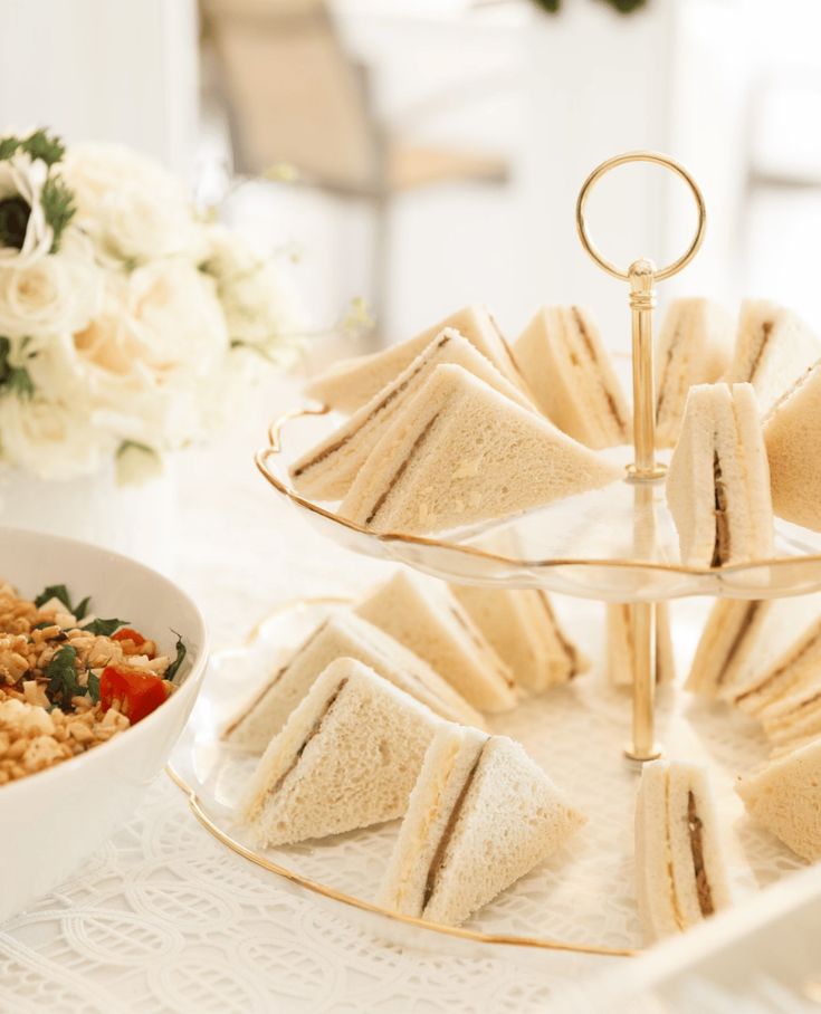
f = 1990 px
Relative to the camera, the white rose @ 153,354 sits at a depth of 0.833 m.
The estimated depth of the sandwich filling @ 448,832 from the camera is 0.646 m.
In camera coordinates, point 303,857 has a depth of 0.677 m.
